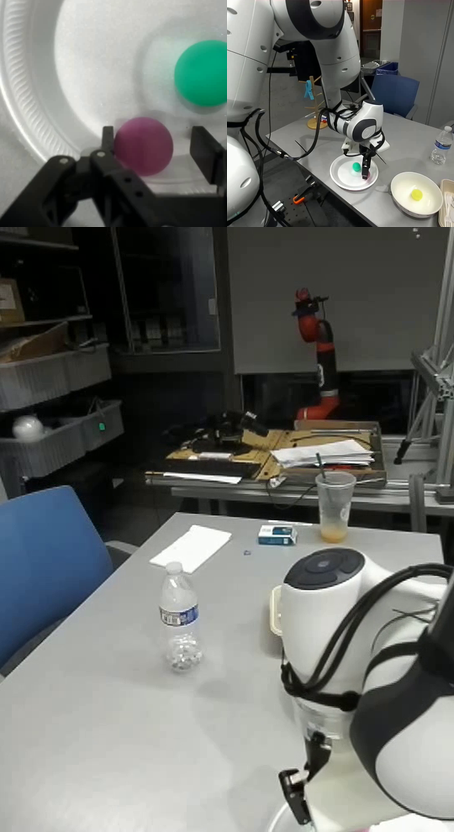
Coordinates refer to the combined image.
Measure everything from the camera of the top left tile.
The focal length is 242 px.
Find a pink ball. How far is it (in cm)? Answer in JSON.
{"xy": [144, 146], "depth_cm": 16.1}
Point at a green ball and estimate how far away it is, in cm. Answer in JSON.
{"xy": [210, 73], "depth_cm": 13.8}
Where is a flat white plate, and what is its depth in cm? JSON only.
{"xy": [18, 75], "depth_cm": 16.3}
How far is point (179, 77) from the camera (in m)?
0.146
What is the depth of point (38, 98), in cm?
17.3
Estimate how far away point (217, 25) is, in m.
0.157
